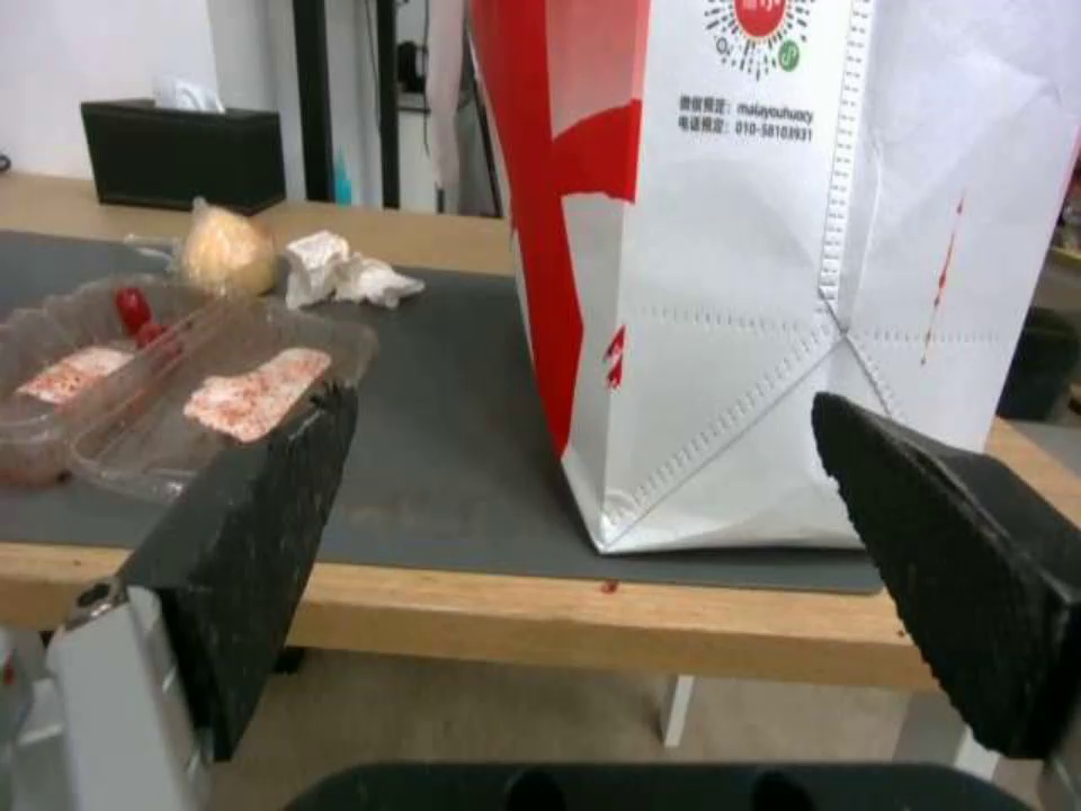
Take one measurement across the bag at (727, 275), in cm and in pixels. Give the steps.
Real size ~ 26.1 cm
Endpoints: (520, 275), (1036, 275)
Apparent size = 1036 - 520 = 516 px
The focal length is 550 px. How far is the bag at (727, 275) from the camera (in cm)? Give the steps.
Distance = focal length * real size / apparent size = 550 * 26.1 / 516 = 27.8 cm
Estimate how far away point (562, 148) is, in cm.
27.0
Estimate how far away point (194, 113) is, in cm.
71.9
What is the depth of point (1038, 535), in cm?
7.4
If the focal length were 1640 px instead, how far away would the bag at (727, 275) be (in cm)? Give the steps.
Distance = focal length * real size / apparent size = 1640 * 26.1 / 516 = 83.0 cm
